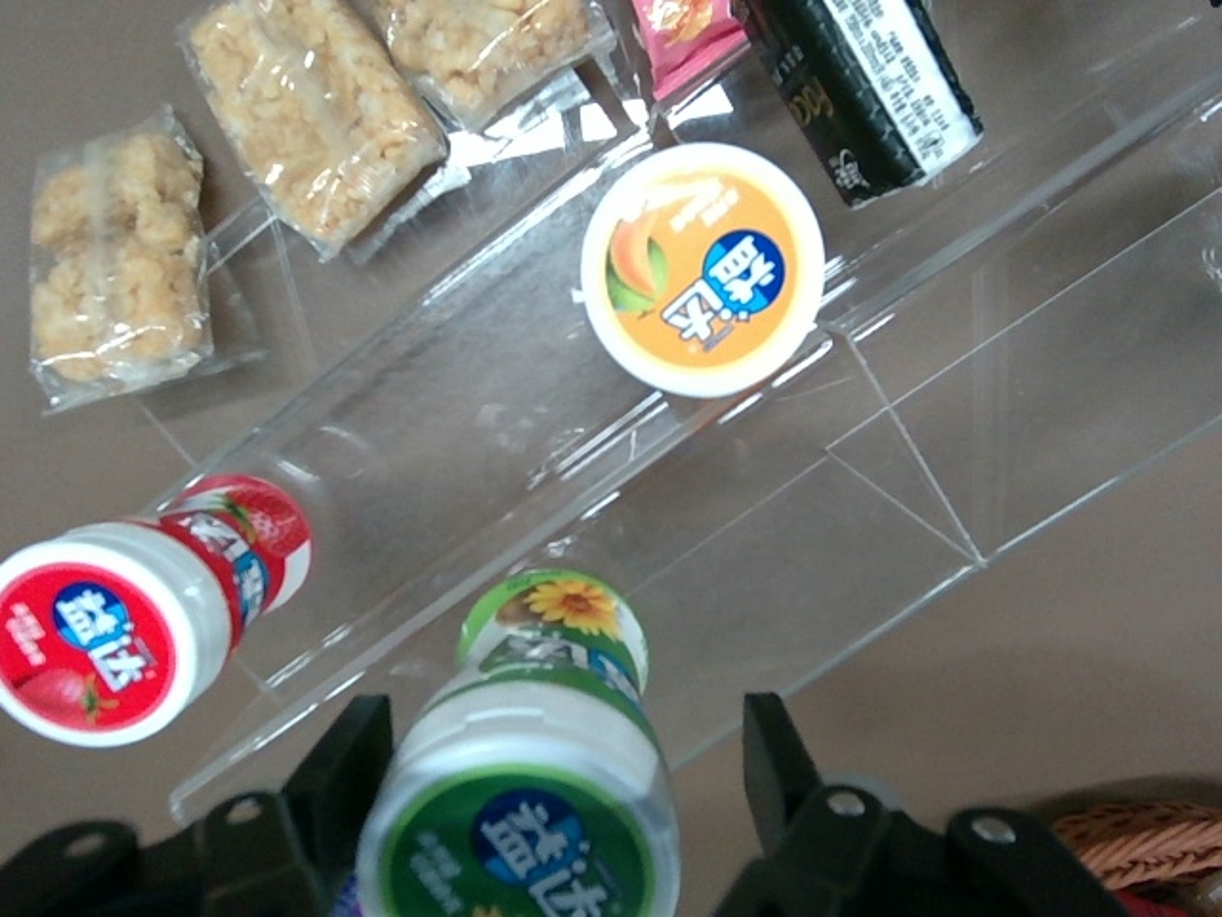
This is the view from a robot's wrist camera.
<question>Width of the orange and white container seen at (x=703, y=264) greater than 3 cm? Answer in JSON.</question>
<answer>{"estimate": true}</answer>
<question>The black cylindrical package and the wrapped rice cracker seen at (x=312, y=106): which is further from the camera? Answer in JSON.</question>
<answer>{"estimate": "wrapped rice cracker"}</answer>
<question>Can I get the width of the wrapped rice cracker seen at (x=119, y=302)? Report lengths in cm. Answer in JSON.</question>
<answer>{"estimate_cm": 6.6}</answer>
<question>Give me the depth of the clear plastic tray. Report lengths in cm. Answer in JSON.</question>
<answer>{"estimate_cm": 33.1}</answer>
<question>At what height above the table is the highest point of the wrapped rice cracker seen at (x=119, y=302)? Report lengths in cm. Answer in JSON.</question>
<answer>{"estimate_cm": 5.7}</answer>
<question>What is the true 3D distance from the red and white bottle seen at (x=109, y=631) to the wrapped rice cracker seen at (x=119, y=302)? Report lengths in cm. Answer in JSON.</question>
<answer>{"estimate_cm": 15.7}</answer>
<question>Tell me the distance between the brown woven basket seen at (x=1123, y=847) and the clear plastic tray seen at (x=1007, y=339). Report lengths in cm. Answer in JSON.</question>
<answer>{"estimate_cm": 23.0}</answer>
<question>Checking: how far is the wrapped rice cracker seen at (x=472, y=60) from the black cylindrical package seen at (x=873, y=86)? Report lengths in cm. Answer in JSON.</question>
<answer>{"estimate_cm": 14.7}</answer>
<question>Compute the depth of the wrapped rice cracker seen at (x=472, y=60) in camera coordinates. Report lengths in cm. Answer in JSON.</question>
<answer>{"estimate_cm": 25.8}</answer>
